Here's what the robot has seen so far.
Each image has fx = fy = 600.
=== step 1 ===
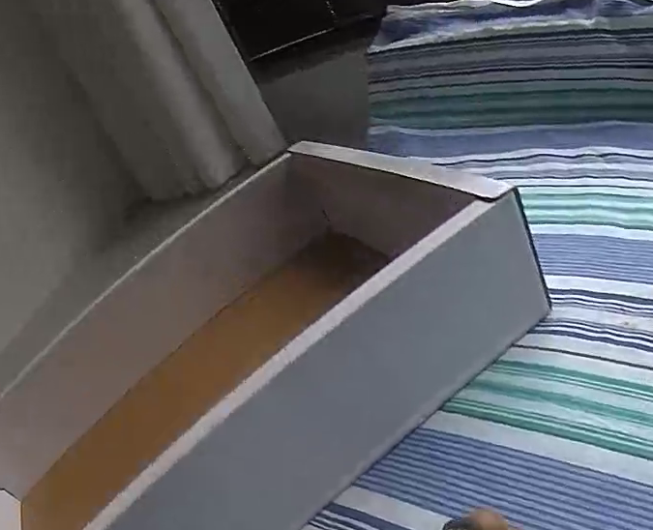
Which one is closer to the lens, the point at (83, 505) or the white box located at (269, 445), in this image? the white box located at (269, 445)
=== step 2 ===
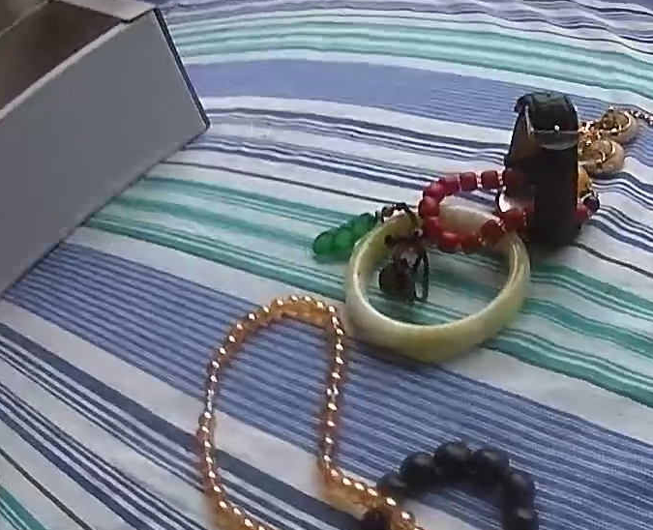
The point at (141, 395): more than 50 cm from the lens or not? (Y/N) N
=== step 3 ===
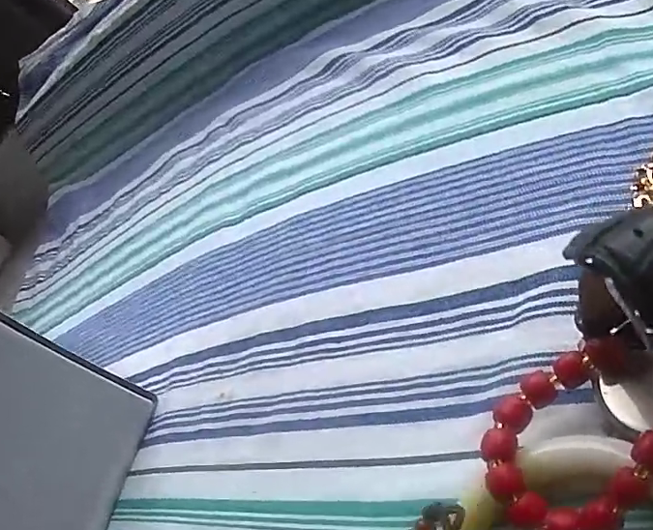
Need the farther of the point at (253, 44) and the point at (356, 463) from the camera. the point at (253, 44)
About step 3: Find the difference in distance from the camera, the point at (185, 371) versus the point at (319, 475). 9.3 cm
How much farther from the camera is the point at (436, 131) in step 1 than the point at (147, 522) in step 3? 50.6 cm
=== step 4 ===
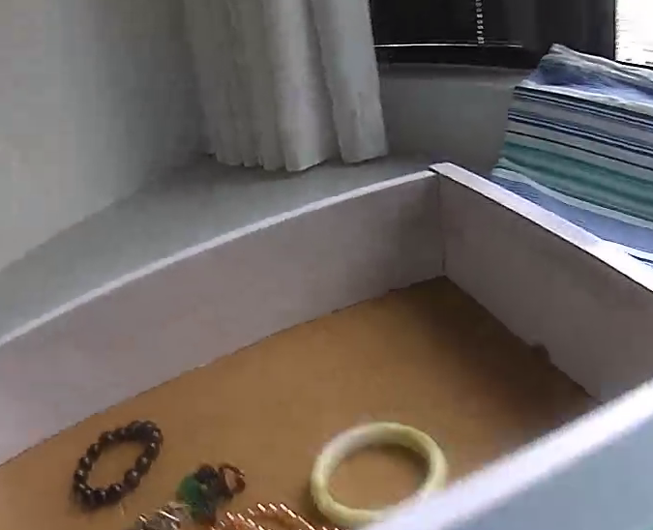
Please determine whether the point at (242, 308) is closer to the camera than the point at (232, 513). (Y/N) N
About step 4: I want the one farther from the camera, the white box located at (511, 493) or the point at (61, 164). the point at (61, 164)
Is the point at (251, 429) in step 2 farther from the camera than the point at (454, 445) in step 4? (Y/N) N
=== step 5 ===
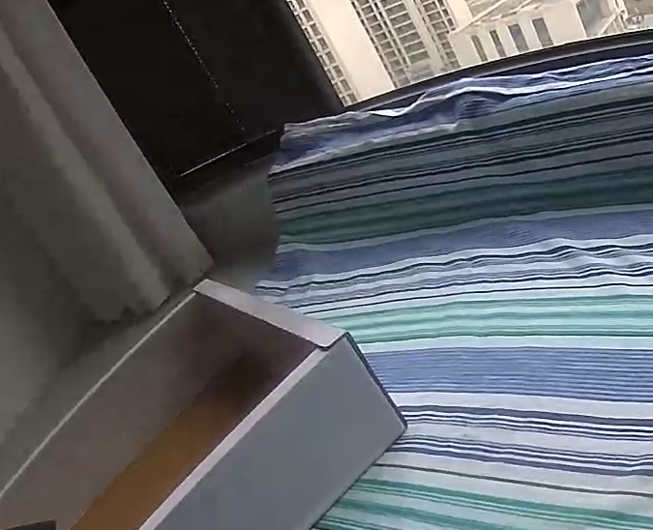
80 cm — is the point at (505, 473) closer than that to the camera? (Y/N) Y
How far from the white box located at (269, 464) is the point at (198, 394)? 31.2 cm
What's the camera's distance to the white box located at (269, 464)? 39.2 cm
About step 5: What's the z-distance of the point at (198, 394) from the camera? 68.3 cm
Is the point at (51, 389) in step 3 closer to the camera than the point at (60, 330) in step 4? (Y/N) Y
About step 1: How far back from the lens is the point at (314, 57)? 94.8 cm
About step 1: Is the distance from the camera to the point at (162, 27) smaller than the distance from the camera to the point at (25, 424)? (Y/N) N
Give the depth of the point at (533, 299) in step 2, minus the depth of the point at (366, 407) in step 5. -19.1 cm
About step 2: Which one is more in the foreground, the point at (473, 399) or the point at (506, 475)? the point at (506, 475)
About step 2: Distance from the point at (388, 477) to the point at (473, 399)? 4.4 cm
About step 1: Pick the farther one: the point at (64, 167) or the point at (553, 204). the point at (64, 167)
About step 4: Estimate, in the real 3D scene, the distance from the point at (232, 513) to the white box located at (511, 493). 19.8 cm
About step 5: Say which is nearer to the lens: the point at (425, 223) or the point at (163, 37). the point at (425, 223)
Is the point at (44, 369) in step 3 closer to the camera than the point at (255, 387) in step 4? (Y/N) Y
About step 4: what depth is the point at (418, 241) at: 50.6 cm
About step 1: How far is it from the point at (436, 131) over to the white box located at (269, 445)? 54.5 cm
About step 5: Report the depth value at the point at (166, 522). 35.5 cm
